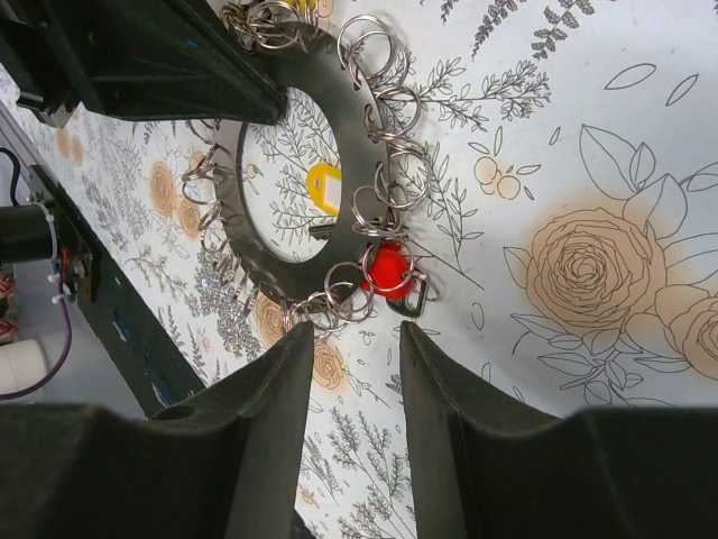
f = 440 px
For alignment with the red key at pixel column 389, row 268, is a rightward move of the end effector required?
yes

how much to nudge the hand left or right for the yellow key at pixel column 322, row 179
left: 1.7 cm

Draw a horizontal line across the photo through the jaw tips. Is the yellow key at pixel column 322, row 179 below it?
no

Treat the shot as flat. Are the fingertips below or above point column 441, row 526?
above

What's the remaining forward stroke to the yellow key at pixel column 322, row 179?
8.9 cm

